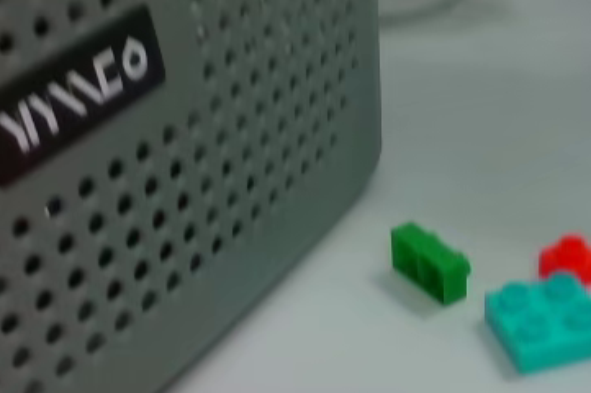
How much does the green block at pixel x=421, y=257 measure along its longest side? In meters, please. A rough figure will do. 0.03
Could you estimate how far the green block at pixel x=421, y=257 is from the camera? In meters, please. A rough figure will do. 0.33
